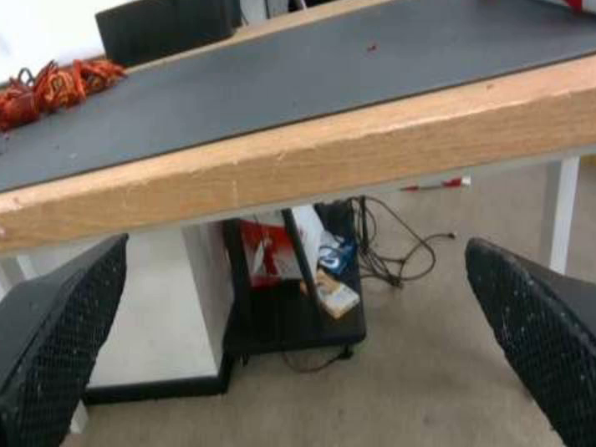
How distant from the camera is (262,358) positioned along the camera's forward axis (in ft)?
4.188

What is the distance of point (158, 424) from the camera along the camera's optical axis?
1150mm

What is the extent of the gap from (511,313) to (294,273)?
45.20 inches

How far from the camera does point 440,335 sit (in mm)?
1233

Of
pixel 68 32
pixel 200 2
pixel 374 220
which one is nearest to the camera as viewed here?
pixel 200 2

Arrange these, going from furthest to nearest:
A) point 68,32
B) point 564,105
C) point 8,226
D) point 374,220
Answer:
1. point 374,220
2. point 68,32
3. point 8,226
4. point 564,105

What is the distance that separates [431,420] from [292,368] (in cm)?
39.6

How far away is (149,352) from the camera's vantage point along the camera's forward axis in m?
1.164

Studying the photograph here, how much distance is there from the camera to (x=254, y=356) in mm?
1282

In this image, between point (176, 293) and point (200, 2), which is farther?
point (176, 293)

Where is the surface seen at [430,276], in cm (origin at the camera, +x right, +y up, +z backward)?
(45.3, -13.7, -144.4)

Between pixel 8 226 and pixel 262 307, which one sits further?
pixel 262 307

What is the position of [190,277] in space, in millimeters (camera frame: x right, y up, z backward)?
(-288, -108, -1054)

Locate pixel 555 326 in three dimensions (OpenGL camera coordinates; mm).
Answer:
(54, -16, -90)

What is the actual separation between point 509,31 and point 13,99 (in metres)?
0.494

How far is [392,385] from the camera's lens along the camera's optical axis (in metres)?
1.125

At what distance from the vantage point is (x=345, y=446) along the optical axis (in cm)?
101.3

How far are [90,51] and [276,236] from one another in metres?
0.606

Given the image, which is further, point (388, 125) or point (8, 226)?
point (8, 226)

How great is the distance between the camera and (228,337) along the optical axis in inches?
48.96

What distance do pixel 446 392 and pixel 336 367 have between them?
0.297 m

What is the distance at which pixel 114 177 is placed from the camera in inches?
9.01

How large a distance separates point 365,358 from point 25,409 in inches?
47.15
